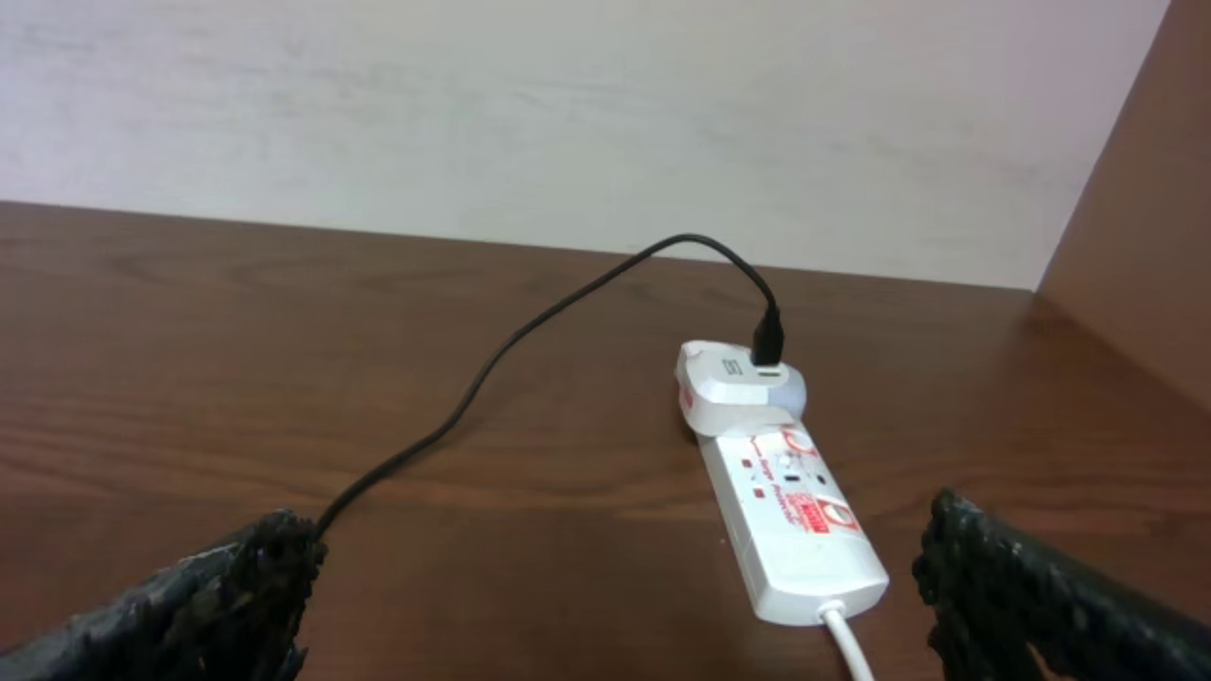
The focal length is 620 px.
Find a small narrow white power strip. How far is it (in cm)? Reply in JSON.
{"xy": [814, 570], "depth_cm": 27.3}
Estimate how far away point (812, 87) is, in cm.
56.7
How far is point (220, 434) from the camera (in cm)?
34.1
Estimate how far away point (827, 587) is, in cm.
26.8
